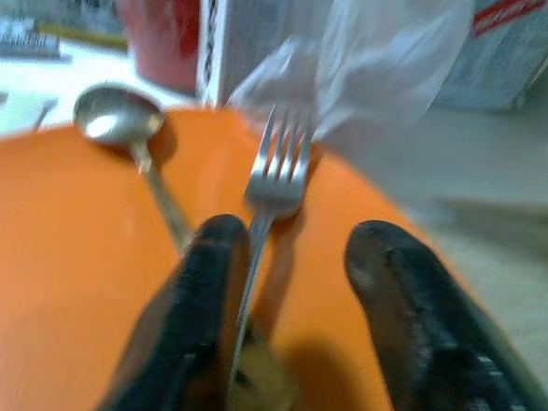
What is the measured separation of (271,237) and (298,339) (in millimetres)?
43

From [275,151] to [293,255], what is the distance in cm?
5.3

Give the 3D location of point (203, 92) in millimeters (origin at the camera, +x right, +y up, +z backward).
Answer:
(-41, 66, -221)

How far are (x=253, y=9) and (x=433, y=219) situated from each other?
131 millimetres

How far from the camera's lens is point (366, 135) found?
197mm

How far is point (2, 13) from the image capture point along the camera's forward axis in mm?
294

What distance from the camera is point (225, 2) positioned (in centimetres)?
17.1

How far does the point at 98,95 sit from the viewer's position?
0.19 m

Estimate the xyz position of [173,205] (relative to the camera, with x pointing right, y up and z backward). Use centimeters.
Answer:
(-4.0, 0.0, -14.8)

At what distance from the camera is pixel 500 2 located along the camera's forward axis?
247 mm

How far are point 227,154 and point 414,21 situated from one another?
10.0 centimetres

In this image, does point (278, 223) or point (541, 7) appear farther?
point (541, 7)

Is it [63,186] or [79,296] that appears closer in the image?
[79,296]

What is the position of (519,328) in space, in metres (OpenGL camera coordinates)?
(0.092, -0.046, -0.143)

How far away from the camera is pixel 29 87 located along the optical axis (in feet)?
0.75

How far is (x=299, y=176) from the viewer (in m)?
0.17

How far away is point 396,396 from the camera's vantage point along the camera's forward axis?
2.97 inches

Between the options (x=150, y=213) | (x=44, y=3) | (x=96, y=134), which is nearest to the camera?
(x=150, y=213)

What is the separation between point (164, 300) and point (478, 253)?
0.15 metres

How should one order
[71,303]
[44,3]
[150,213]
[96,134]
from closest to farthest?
[71,303]
[150,213]
[96,134]
[44,3]

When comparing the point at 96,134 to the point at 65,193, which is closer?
the point at 65,193

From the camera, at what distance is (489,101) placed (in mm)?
303

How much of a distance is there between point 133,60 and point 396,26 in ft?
0.59
